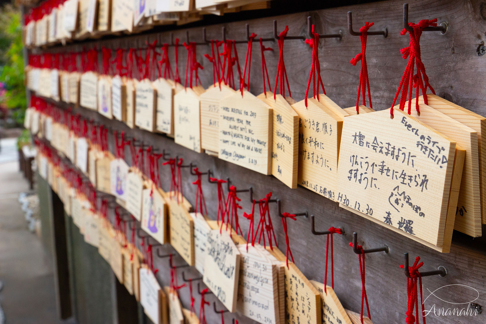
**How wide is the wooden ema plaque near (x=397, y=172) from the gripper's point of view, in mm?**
Around 134 millimetres.

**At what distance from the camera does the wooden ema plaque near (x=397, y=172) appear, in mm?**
Around 587 millimetres.

